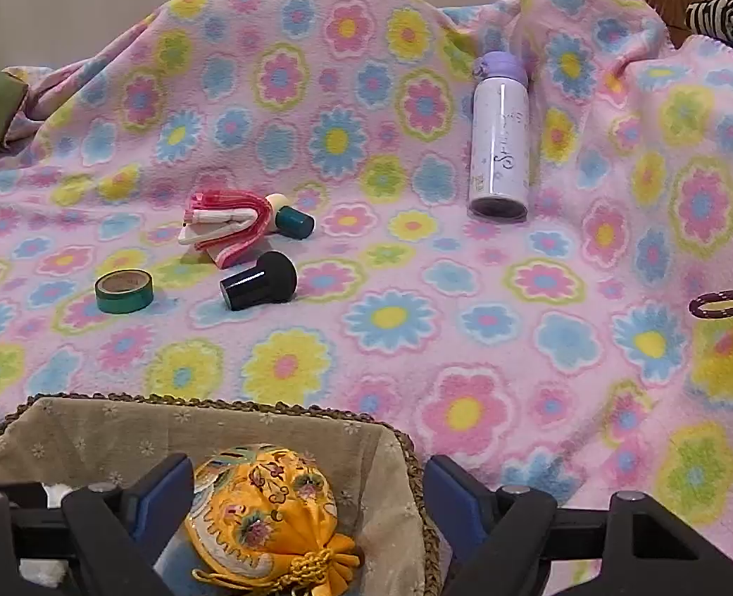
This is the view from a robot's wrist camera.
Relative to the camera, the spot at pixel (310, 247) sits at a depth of 48.3 centimeters.
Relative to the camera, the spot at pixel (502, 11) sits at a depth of 56.8 centimeters.
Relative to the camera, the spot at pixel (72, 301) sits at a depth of 38.9 centimeters.
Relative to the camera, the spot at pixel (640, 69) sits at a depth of 43.2 centimeters.
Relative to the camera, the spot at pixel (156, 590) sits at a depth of 5.5 centimeters.
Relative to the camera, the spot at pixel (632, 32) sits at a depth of 46.7 centimeters.
